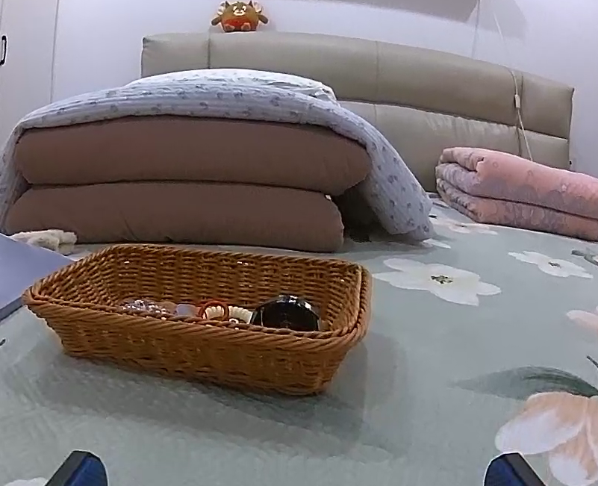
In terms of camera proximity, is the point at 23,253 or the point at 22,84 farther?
the point at 22,84

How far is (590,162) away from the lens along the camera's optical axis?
206.0 cm

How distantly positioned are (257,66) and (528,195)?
114.3cm

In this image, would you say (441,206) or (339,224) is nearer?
(339,224)

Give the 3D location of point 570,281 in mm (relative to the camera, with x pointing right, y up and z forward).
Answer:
(519, -53, 776)

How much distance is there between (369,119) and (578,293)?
1274mm

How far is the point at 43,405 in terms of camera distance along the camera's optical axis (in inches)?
11.54

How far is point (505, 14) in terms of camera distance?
191.0cm

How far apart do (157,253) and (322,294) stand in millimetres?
189

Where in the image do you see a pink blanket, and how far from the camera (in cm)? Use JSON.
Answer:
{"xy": [534, 191], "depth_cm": 130.0}

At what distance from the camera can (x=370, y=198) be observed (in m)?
0.859

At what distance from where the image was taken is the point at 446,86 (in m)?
1.820

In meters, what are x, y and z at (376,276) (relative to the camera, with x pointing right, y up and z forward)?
(0.113, -0.048, 0.670)

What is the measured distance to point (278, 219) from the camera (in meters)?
0.777

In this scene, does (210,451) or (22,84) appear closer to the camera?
(210,451)

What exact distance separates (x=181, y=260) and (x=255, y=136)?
346 millimetres

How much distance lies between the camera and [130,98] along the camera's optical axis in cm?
73.7

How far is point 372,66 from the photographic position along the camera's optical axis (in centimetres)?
179.8
